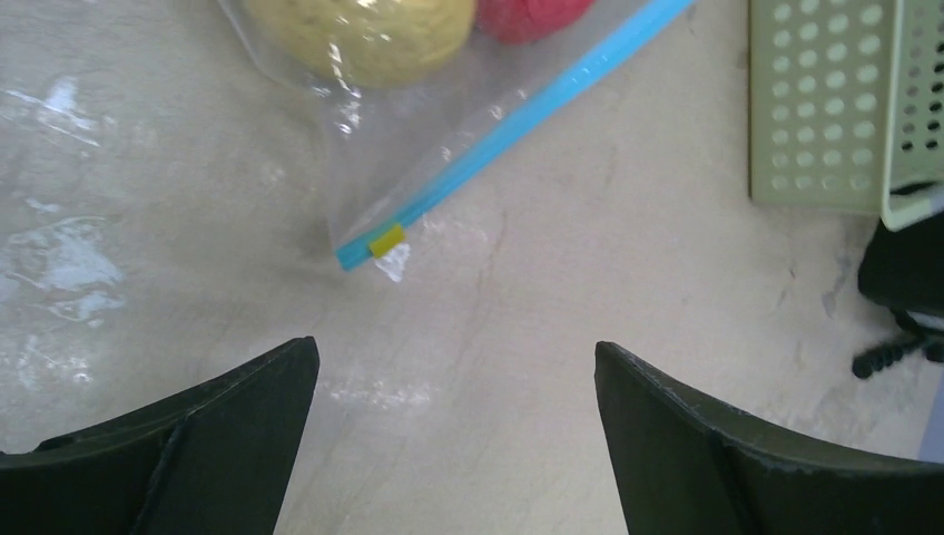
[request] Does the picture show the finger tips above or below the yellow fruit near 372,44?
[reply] Below
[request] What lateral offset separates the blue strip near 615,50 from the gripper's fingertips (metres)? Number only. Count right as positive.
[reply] 0.07
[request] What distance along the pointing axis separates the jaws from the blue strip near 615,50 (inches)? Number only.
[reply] 5
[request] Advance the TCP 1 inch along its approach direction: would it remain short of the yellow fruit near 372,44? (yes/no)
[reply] Yes
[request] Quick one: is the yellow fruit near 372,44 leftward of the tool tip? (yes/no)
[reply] Yes
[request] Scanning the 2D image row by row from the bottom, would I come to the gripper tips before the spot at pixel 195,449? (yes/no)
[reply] No
